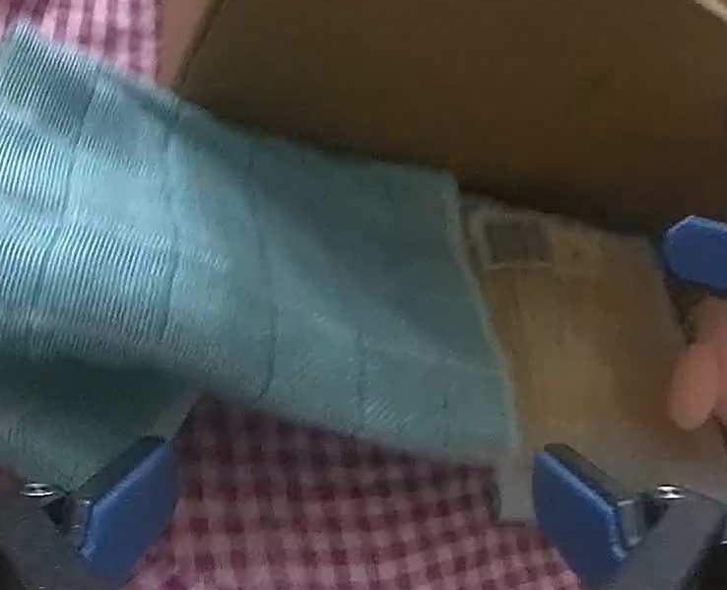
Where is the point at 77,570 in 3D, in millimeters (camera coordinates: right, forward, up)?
(-35, 80, -33)

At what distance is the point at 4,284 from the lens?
138 mm

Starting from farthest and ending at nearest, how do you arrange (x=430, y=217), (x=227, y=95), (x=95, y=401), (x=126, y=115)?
1. (x=430, y=217)
2. (x=227, y=95)
3. (x=126, y=115)
4. (x=95, y=401)

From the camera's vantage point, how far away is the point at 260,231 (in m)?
0.205

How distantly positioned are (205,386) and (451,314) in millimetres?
94

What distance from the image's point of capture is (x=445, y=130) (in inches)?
9.76

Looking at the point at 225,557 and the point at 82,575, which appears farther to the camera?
the point at 225,557

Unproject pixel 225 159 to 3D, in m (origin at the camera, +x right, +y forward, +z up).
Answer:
(-0.041, 0.214, 0.040)

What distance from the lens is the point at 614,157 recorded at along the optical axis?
0.277 metres

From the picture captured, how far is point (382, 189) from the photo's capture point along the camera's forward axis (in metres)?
0.250

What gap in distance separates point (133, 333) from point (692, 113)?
22.0 centimetres

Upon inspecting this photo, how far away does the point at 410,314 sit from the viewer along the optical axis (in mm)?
220

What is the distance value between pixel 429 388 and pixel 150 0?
0.576ft

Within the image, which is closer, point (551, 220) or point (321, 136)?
point (321, 136)

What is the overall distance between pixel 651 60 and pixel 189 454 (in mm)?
193

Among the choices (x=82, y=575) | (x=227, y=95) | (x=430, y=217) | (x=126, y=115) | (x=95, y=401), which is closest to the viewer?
(x=82, y=575)

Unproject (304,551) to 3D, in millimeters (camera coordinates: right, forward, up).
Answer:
(-15, 179, -65)

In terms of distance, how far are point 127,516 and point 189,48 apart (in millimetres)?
141

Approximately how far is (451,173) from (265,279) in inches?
4.16

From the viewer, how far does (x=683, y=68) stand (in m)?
0.237

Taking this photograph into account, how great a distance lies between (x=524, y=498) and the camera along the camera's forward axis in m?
0.215

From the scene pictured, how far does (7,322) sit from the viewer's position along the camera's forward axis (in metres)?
0.136

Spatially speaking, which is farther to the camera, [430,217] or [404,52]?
[430,217]
